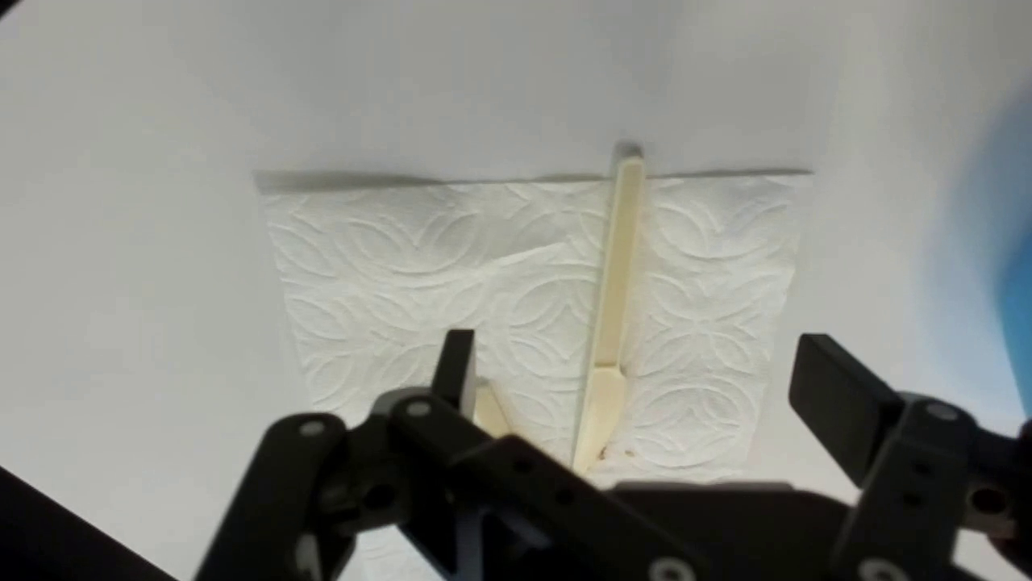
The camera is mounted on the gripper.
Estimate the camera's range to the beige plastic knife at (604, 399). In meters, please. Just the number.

0.238

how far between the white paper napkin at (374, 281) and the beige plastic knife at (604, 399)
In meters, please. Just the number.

0.102

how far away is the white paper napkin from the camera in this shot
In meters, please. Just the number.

0.208

